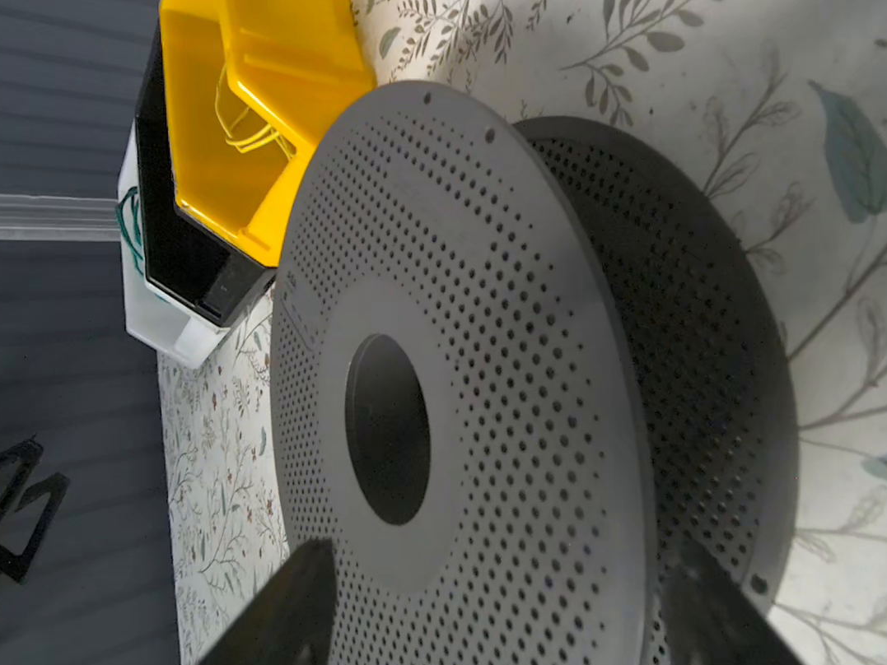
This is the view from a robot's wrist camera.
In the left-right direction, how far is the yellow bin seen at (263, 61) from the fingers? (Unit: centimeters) left by 10.7 centimeters
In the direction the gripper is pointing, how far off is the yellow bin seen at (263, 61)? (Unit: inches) approximately 8.2 inches
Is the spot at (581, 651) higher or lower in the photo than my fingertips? lower
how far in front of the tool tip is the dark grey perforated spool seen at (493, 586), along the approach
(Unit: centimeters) approximately 2.3 centimeters
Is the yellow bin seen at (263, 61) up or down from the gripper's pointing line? up
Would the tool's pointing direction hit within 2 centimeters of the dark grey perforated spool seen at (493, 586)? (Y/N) N
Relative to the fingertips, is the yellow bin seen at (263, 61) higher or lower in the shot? higher
